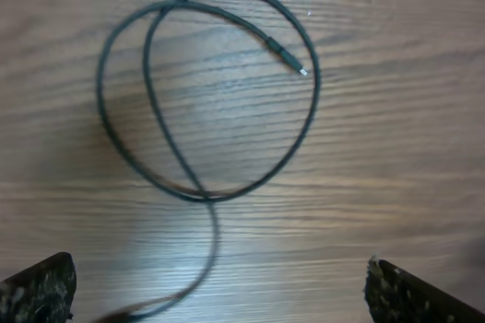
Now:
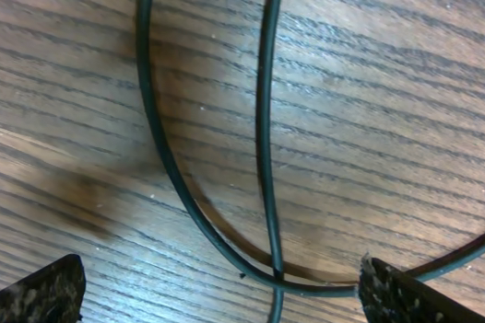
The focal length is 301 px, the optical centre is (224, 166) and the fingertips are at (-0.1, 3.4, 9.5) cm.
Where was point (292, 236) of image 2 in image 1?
[206, 178]
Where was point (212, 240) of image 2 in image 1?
[170, 194]
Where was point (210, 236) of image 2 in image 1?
[168, 192]
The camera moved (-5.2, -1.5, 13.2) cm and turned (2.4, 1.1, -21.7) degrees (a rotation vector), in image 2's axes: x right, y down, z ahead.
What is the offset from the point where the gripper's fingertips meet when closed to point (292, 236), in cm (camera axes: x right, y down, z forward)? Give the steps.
In image 1: (206, 178)
Lens distortion: small
Without the rotation = (206, 178) rotated by (-2.4, -1.1, 21.7) degrees = (195, 182)
Disparity in x = 195 - 292 = -97 px
Pixels from centre = 195 - 224 = -29 px
Depth = (focal length * move right - pixels from centre * move ahead) / disparity = (301 * (-5.2) - (-29) * 13.2) / (-97) = (-1565.2 - (-382.8)) / (-97) = -1182.4 / (-97) = 12.2 cm
Right of the camera = (x - centre x) * depth / focal length = (292 - 224) * 12.2 / 301 = 2.8 cm
Down from the camera = (y - centre y) * depth / focal length = (236 - 166) * 12.2 / 301 = 2.8 cm
From the fingertips = (right, down, depth) - fingertips = (2.8, 2.8, 12.2) - (-0.1, 3.4, 9.5) = (2.9, -0.6, 2.7) cm
Between the fingers? no
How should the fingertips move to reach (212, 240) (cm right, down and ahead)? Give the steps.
In image 1: (170, 194)
Lens distortion: small
Without the rotation = (170, 194) rotated by (-2.4, -1.1, 21.7) degrees = (155, 183)
Disparity in x = 155 - 212 = -57 px
Pixels from centre = 155 - 224 = -69 px
Depth = (focal length * move right - pixels from centre * move ahead) / disparity = (301 * (-5.2) - (-69) * 13.2) / (-57) = (-1565.2 - (-910.8)) / (-57) = -654.4 / (-57) = 11.5 cm
Right of the camera = (x - centre x) * depth / focal length = (212 - 224) * 11.5 / 301 = -0.5 cm
Down from the camera = (y - centre y) * depth / focal length = (240 - 166) * 11.5 / 301 = 2.8 cm
From the fingertips = (right, down, depth) - fingertips = (-0.5, 2.8, 11.5) - (-0.1, 3.4, 9.5) = (-0.4, -0.6, 2.0) cm
Between the fingers? no
